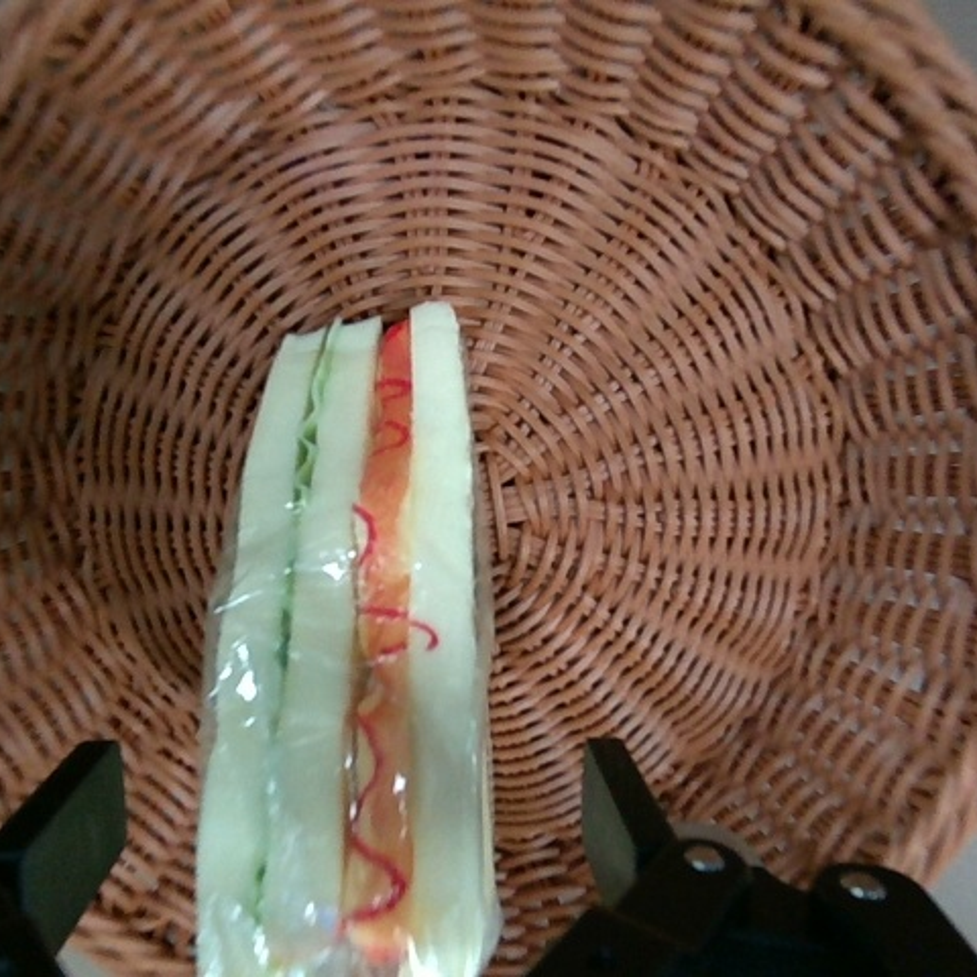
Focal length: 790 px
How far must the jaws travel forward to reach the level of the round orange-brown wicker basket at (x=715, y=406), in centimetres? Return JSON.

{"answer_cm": 5.8}

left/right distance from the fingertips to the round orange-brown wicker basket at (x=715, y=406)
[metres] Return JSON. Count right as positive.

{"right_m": 0.082}

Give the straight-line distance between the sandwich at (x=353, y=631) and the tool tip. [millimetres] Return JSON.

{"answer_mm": 31}

